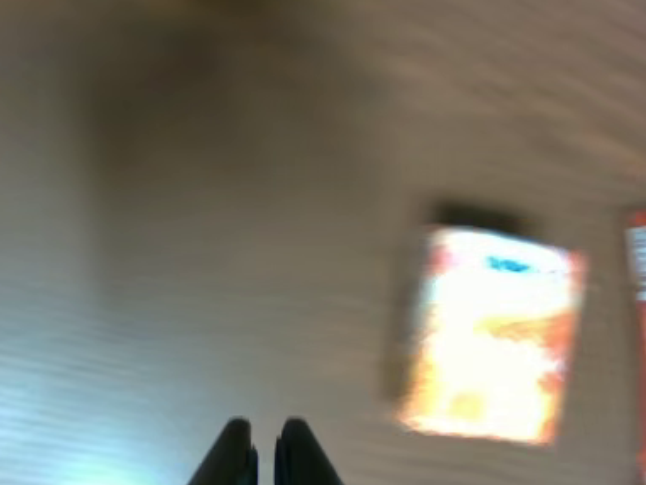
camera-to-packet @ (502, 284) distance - 8.1 inches
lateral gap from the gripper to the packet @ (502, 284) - 3.6 inches right
